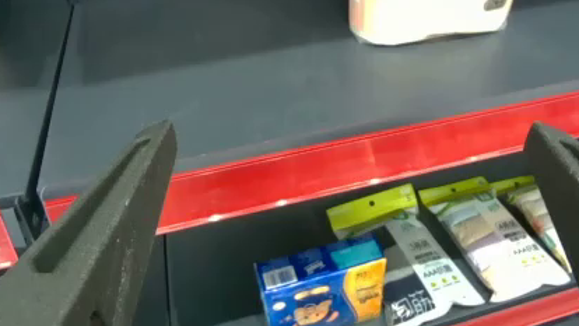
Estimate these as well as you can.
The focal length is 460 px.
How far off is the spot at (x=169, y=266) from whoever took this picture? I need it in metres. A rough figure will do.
Somewhere near 0.77 metres.

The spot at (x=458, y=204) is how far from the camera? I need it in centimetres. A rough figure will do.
78 centimetres, roughly.

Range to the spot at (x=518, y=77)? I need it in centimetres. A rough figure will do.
Approximately 37 centimetres.

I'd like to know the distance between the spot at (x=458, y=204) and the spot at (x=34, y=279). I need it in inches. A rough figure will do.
My estimate is 31 inches.

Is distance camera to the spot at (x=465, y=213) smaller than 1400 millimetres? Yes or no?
yes

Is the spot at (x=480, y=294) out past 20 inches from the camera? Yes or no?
yes

